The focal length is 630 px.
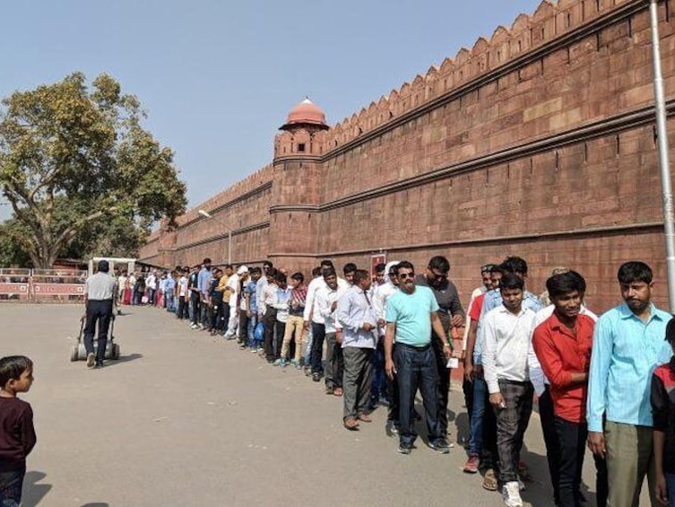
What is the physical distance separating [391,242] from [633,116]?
881 centimetres

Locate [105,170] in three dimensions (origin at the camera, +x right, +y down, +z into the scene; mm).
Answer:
(-10706, -3845, 28790)

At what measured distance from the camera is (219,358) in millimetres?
9564

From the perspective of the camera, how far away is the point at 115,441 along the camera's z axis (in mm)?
4814

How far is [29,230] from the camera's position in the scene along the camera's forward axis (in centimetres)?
3609

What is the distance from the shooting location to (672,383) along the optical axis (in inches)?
101

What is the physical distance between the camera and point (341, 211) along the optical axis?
21.4 metres

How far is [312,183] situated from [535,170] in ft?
40.0

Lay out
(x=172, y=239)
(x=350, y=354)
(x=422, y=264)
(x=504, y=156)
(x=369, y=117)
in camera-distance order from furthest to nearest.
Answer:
(x=172, y=239) → (x=369, y=117) → (x=422, y=264) → (x=504, y=156) → (x=350, y=354)

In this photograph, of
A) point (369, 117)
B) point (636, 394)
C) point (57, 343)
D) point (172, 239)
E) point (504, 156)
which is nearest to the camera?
point (636, 394)

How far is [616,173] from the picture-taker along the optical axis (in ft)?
33.5

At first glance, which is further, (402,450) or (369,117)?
(369,117)

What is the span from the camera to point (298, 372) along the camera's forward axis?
8420 millimetres

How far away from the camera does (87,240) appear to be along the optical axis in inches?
1591

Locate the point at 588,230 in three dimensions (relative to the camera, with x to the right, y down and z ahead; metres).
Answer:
(4.25, -0.39, 10.60)

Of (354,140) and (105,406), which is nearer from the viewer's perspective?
(105,406)

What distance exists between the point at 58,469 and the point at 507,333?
3.03 m

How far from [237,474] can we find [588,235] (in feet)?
27.5

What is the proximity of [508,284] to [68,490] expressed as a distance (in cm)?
293

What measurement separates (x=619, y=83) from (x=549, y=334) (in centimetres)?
862

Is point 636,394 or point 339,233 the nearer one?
point 636,394

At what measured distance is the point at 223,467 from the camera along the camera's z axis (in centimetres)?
421

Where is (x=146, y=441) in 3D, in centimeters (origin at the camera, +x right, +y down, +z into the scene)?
(-147, 145, 480)
